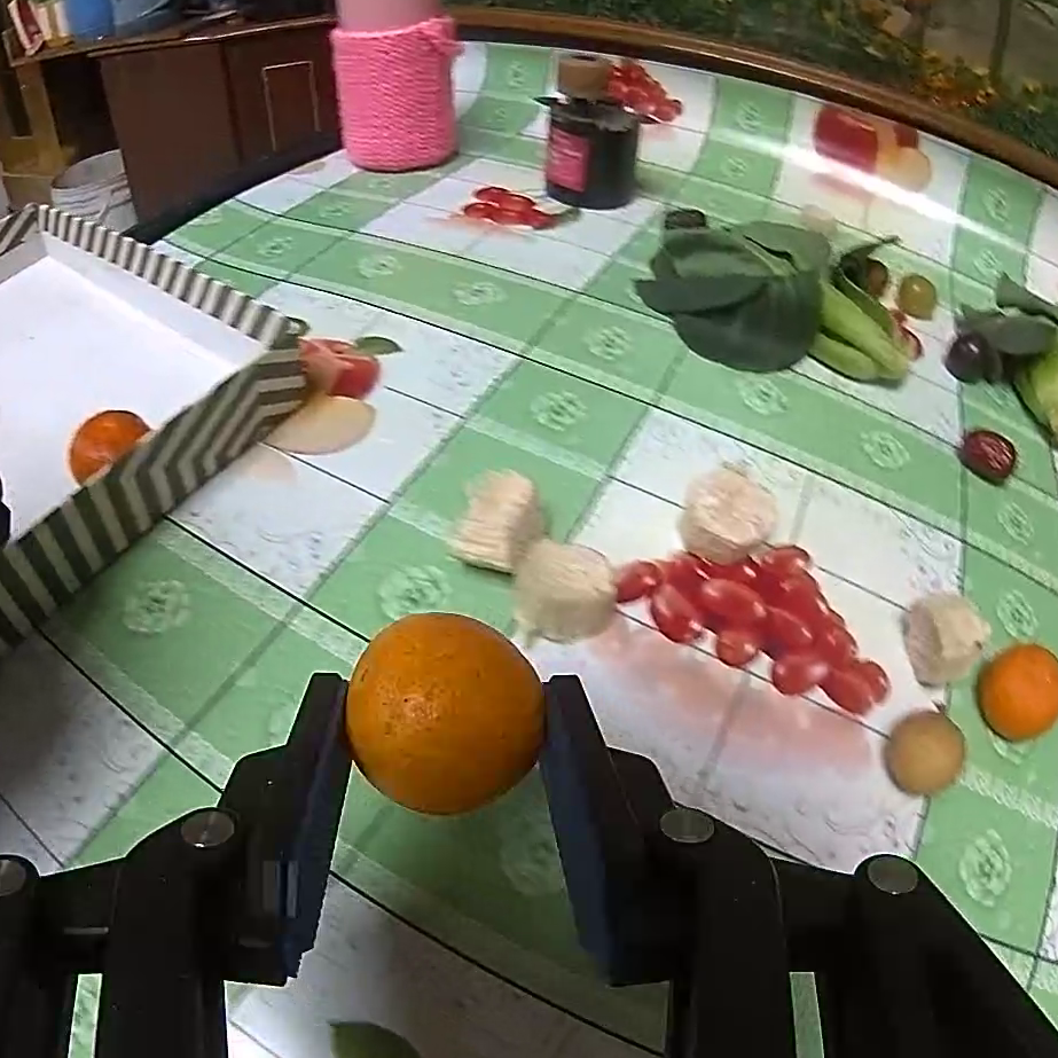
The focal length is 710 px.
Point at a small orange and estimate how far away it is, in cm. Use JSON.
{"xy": [444, 704], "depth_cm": 10.2}
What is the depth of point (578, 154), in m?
0.365
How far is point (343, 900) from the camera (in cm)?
14.9
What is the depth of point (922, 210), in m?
0.370
